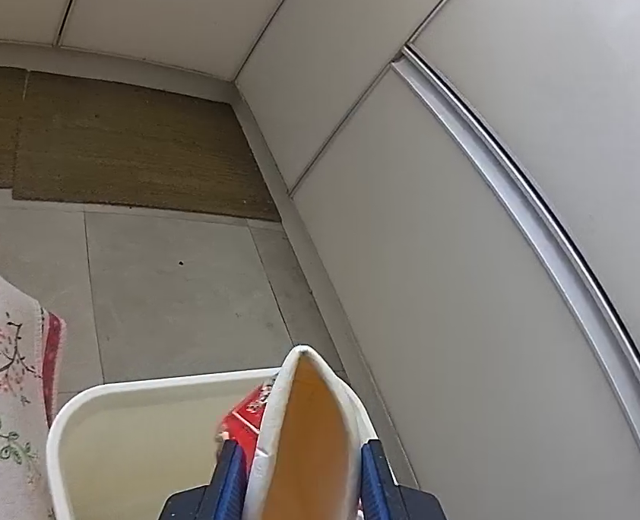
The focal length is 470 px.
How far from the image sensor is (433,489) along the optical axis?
0.523 metres

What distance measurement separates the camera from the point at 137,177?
76.2cm

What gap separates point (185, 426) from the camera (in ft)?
0.934

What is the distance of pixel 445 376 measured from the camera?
0.533m

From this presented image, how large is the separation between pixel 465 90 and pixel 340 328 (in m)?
0.407

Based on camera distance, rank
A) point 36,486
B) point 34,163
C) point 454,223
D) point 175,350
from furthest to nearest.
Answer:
point 34,163
point 175,350
point 454,223
point 36,486

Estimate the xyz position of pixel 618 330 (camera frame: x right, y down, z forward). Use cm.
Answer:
(28.3, 5.4, 37.6)

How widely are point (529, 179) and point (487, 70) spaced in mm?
154

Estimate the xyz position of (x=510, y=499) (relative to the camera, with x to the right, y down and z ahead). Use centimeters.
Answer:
(21.5, 25.6, 43.8)

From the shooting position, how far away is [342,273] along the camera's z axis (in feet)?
2.264

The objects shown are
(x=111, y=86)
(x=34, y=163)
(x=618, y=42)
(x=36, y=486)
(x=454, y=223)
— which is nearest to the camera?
(x=36, y=486)

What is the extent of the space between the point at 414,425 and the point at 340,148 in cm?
41.9

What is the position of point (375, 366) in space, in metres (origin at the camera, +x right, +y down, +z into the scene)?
(0.077, 0.144, 0.625)

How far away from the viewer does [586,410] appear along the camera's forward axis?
1.287ft

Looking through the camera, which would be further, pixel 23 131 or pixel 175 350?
pixel 23 131

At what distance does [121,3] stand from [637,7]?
0.829 meters

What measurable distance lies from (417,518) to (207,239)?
2.344 feet

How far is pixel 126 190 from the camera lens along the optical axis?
72.9 cm

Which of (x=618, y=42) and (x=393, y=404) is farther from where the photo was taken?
(x=393, y=404)

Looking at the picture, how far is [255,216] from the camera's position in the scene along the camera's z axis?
0.869 metres

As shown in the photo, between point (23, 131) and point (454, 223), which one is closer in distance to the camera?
point (454, 223)

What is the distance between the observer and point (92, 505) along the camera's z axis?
0.843ft

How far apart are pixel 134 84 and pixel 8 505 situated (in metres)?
0.952
